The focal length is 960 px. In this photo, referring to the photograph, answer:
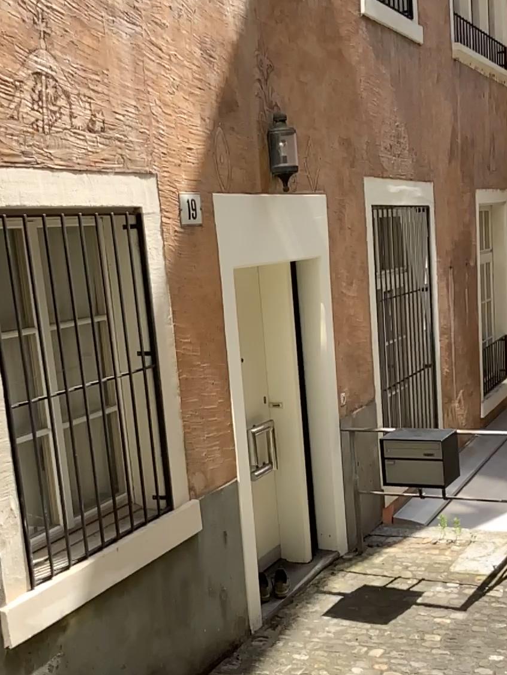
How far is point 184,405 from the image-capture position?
475cm

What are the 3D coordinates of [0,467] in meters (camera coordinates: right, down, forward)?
(-0.93, 0.48, 3.52)

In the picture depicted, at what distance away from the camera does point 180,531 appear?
455 cm

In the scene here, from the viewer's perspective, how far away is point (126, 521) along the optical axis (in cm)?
450

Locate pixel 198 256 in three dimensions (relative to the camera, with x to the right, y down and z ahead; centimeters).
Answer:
(-27, -40, 485)

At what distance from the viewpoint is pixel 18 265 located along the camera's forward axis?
3947 mm

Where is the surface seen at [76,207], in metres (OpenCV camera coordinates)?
(-0.76, -0.56, 4.23)

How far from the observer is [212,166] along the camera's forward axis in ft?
16.4

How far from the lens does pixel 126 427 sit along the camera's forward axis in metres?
4.71

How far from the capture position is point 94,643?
3987mm

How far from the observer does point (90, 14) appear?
4.13m

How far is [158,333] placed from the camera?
468cm
